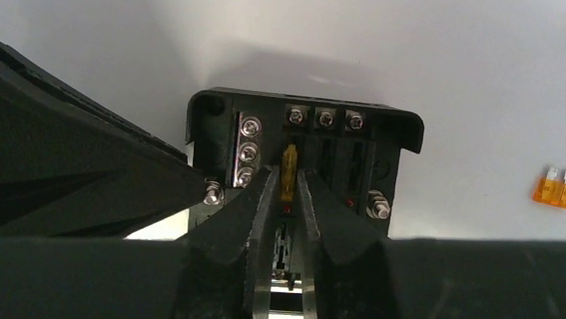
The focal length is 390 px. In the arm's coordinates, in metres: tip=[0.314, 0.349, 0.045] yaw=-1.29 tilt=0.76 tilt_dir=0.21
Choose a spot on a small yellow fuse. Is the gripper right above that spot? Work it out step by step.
Small yellow fuse: pixel (289, 164)
Going straight down, the gripper lands at: (279, 174)
Gap right in the image ≈ 0.004 m
Gap up in the image ≈ 0.004 m
Image right, in the arm's axes = (cos(yaw), sin(yaw)) = (cos(-1.29), sin(-1.29)) = (0.277, -0.961)
Image up, in the arm's axes = (-sin(yaw), cos(yaw)) = (0.961, 0.277)
Move = gap right × image right + gap up × image up = 0.004 × (0.277, -0.961) + 0.004 × (0.961, 0.277) = (0.005, -0.003) m
Goal = tip + move = (0.314, 0.349) + (0.005, -0.003) = (0.319, 0.346) m
Distance to move = √(0.005² + (-0.003)²) = 0.006 m
Lined up (within 0.02 m)? 0.006 < 0.02, so yes
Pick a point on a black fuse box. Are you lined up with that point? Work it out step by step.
Black fuse box: pixel (301, 140)
Going straight down, the gripper lands at: (279, 174)
Gap right in the image ≈ 0.009 m
Gap up in the image ≈ 0.012 m
Image right, in the arm's axes = (cos(yaw), sin(yaw)) = (cos(-1.29), sin(-1.29)) = (0.277, -0.961)
Image up, in the arm's axes = (-sin(yaw), cos(yaw)) = (0.961, 0.277)
Move = gap right × image right + gap up × image up = 0.009 × (0.277, -0.961) + 0.012 × (0.961, 0.277) = (0.014, -0.005) m
Goal = tip + move = (0.314, 0.349) + (0.014, -0.005) = (0.328, 0.344) m
Distance to move = √(0.014² + (-0.005)²) = 0.015 m
Lined up (within 0.02 m)? 0.015 < 0.02, so yes
